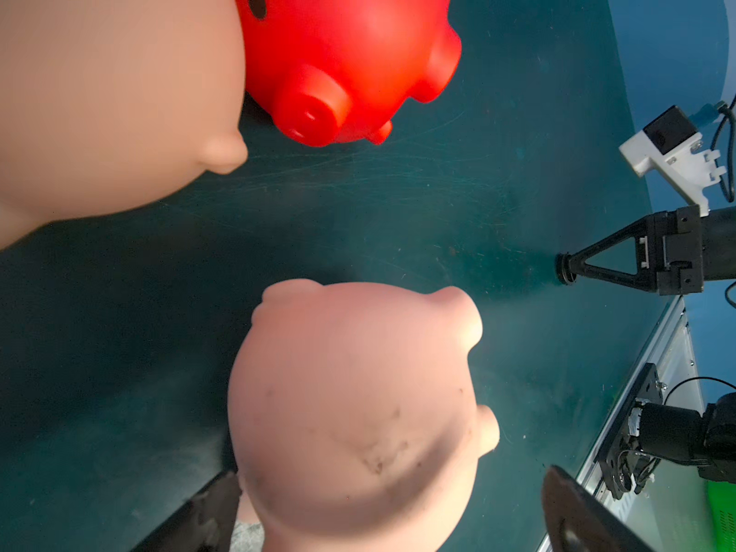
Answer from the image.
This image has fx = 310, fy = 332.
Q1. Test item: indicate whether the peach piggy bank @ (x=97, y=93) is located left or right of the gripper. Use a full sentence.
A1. From the hand's current position, the peach piggy bank @ (x=97, y=93) is to the left.

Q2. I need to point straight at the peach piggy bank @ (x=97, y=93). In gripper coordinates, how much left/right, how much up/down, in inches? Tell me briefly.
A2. Go 2.9 in to the left and 3.7 in up.

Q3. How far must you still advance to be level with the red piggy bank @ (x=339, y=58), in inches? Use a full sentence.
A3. Along the tool axis, the red piggy bank @ (x=339, y=58) sits beyond the tool tip by 3.2 in.

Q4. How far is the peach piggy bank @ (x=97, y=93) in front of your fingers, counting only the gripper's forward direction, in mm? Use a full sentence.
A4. Along the gripper's pointing direction, the peach piggy bank @ (x=97, y=93) lies ahead of the fingertips by 28 mm.

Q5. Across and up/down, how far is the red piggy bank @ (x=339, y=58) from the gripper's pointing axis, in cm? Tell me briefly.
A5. Move 1.9 cm to the left and 10.8 cm up.

